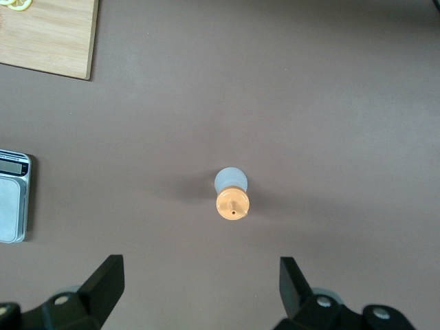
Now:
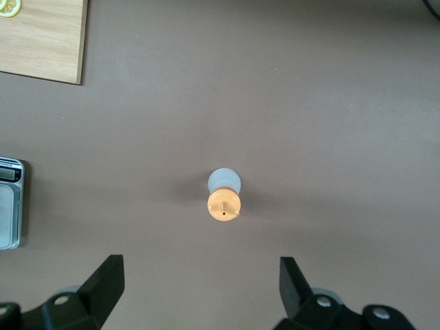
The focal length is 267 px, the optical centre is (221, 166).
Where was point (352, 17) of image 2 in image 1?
[363, 19]
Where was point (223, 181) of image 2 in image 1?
[231, 180]
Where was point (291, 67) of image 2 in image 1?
[300, 67]
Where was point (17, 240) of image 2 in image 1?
[22, 234]
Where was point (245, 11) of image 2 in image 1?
[256, 11]
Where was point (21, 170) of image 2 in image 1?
[28, 164]
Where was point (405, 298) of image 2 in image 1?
[408, 301]
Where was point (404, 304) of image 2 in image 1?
[407, 307]
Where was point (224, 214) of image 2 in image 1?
[233, 213]
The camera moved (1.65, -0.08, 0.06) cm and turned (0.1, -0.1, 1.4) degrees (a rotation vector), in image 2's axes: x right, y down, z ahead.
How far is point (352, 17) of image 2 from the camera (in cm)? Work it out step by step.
Match in image 1: (363, 19)
Lens distortion: small
Corrected for the turn = (363, 19) rotated by (-0.1, 0.1, -1.4) degrees = (360, 16)
Shift in x = 360 - 352 = 8 px, too small to triangulate
Depth ≈ 52.8 cm
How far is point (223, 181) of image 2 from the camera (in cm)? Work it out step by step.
Match in image 1: (231, 180)
Lens distortion: small
Corrected for the turn = (231, 180) rotated by (-0.1, 0.1, -1.4) degrees = (232, 180)
Shift in x = 232 - 223 = 9 px, too small to triangulate
Depth ≈ 49.5 cm
